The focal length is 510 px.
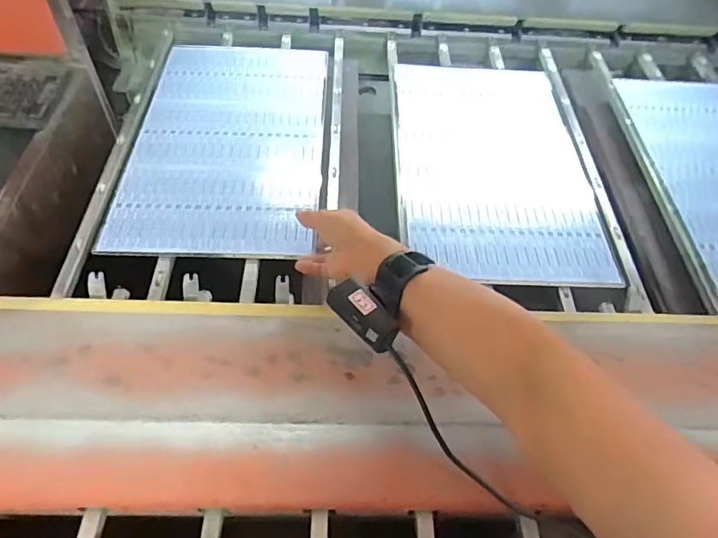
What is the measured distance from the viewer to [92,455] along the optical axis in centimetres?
46.5

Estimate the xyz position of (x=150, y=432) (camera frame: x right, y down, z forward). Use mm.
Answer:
(-190, 149, 464)

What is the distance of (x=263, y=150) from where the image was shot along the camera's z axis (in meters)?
0.767

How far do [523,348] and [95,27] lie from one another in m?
1.072

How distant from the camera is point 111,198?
27.33 inches

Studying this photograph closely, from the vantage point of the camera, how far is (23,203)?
0.683 meters

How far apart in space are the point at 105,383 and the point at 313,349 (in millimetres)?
200

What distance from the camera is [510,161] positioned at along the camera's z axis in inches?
31.02

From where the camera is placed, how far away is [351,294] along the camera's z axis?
0.455 m

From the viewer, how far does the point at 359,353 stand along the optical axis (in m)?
0.513

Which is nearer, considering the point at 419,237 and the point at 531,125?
the point at 419,237

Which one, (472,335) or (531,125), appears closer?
(472,335)

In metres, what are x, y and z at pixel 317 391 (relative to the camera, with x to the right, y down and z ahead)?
(-0.040, 0.119, 0.493)

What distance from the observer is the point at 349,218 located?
1.674 ft

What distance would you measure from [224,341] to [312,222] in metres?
0.161

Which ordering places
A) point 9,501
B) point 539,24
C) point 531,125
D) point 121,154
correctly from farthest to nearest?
point 539,24
point 531,125
point 121,154
point 9,501

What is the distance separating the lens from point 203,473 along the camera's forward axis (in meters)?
0.464

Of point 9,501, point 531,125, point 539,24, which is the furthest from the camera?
point 539,24

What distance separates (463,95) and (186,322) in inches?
24.31

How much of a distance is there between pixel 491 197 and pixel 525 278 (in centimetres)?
14.4

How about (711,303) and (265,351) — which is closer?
(265,351)

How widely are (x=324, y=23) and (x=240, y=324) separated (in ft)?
2.271

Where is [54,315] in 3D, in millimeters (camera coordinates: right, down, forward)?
(-310, 47, 519)
